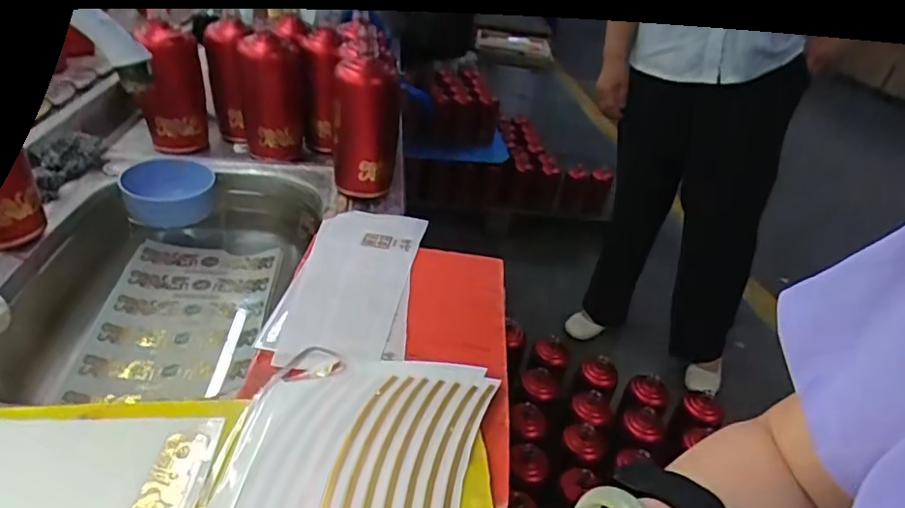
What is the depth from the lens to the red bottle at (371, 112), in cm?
69.8
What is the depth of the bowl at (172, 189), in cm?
72.8
